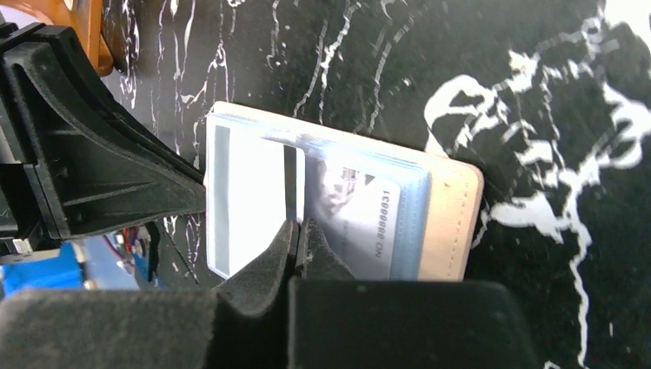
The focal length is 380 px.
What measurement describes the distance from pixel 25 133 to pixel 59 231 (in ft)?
0.192

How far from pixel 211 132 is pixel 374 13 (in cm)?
10.8

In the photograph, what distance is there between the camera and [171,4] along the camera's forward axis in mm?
251

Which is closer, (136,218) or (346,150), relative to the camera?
(346,150)

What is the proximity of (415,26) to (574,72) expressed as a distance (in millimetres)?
49

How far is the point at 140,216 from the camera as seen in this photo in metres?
0.217

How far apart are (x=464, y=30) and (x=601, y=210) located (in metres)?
0.060

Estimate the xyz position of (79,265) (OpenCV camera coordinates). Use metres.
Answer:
(-0.481, 0.159, 0.724)

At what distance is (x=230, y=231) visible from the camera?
20.8 cm

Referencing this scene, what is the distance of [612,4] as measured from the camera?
3.27 inches

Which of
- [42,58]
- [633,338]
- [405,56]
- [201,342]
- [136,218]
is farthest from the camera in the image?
[136,218]

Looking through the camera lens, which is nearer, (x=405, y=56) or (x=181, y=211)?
(x=405, y=56)

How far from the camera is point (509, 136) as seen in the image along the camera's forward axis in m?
0.104

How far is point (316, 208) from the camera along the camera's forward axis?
15.7 cm

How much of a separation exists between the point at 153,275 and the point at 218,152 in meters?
0.240

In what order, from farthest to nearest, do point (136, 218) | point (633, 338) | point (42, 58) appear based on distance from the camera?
point (136, 218)
point (42, 58)
point (633, 338)

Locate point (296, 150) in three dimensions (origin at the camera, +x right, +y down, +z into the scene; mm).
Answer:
(-12, -14, 158)

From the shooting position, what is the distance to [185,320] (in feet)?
0.104

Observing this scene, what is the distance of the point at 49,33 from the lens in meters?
0.177

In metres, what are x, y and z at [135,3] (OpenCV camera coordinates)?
(-0.156, -0.148, 0.303)

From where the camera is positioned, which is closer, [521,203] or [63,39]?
[521,203]

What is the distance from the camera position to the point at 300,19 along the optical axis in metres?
0.159
